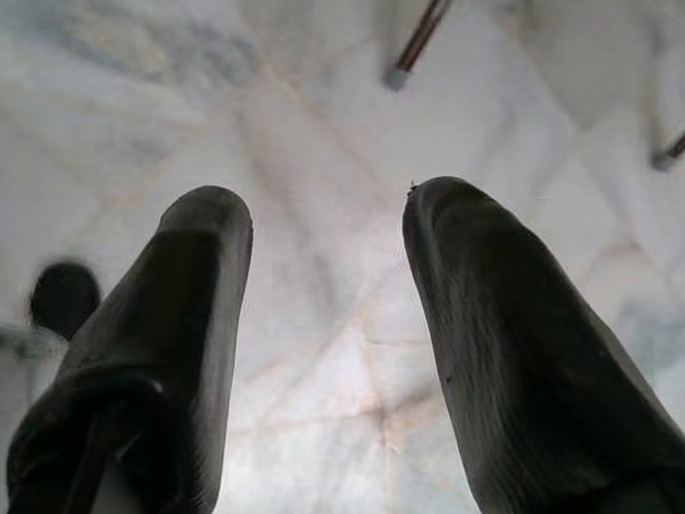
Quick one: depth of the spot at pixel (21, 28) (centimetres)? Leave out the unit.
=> 55.5
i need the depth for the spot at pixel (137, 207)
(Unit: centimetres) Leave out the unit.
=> 58.8
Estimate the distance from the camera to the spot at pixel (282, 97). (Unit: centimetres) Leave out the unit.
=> 64.2
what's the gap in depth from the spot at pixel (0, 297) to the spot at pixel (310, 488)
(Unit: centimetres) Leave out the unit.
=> 12.0
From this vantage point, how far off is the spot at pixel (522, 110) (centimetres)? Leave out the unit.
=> 80.1
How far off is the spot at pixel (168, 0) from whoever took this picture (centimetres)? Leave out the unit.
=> 60.2
